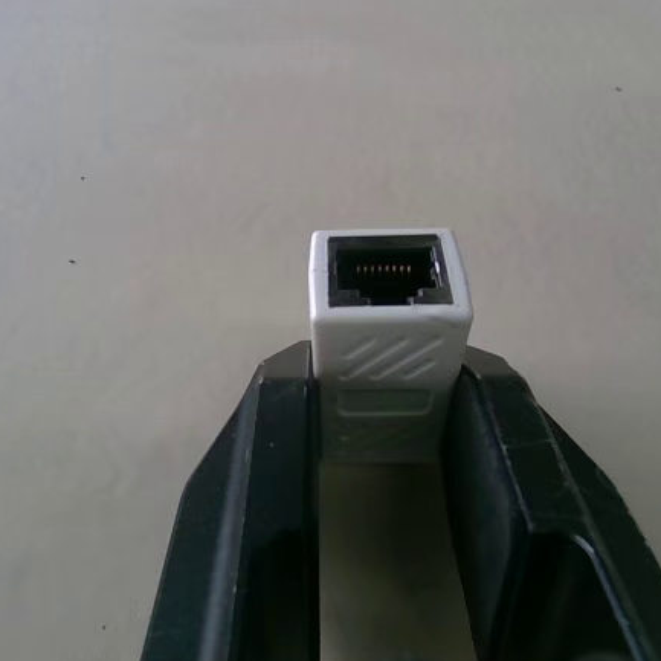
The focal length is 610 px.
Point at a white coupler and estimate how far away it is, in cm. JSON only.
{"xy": [386, 321], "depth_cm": 7.5}
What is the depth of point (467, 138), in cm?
16.3
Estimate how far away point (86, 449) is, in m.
0.102
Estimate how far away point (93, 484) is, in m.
0.098
